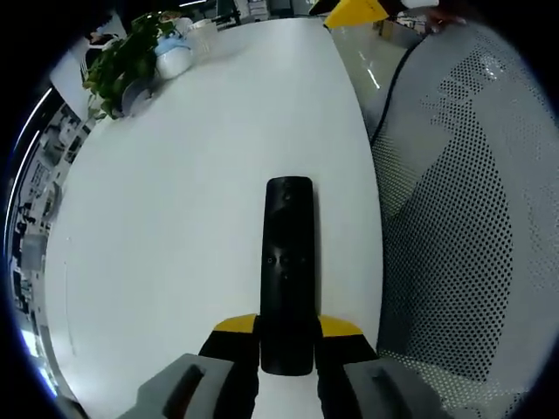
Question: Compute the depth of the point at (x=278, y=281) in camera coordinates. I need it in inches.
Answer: 4.5

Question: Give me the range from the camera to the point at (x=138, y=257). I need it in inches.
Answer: 6.1

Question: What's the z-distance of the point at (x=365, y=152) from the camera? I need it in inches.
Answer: 6.6

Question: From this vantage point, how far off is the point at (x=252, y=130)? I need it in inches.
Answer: 7.5

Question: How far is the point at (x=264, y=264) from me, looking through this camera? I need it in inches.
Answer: 4.9

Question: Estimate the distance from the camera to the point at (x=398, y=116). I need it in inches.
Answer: 5.5

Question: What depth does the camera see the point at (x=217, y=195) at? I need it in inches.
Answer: 6.5

